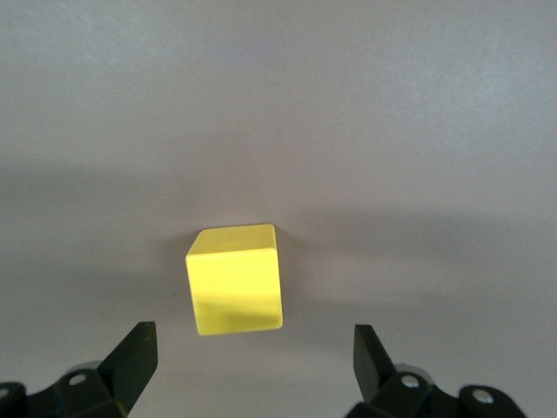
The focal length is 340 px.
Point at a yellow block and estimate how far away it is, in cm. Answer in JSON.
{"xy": [236, 278], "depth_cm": 18.8}
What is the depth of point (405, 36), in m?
0.204
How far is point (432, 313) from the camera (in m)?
0.252
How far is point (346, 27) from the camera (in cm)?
20.1
